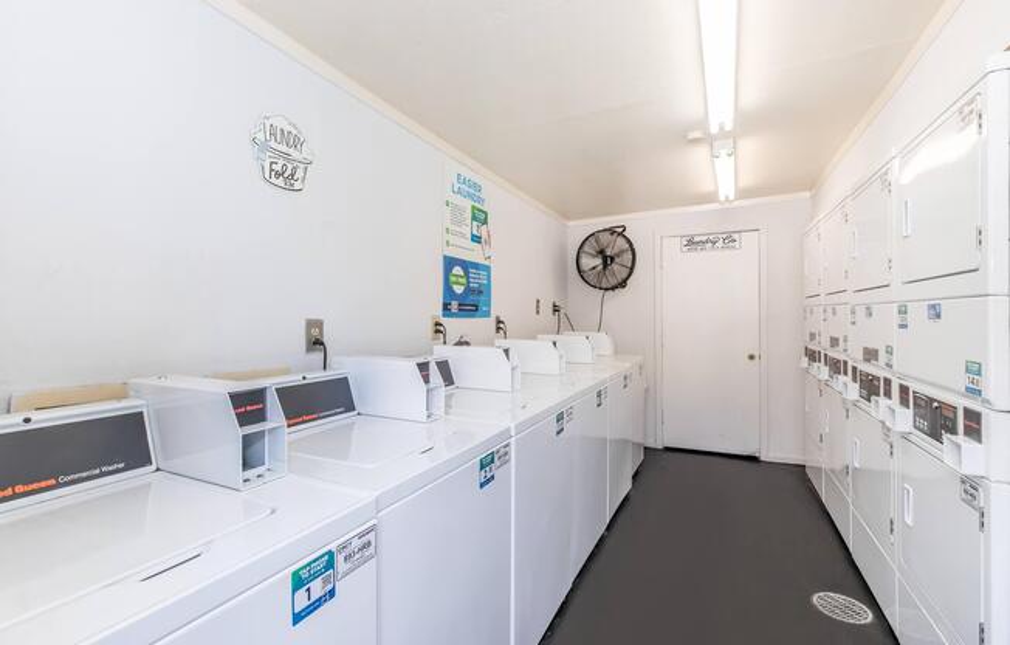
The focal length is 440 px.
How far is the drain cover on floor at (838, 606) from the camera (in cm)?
208.0
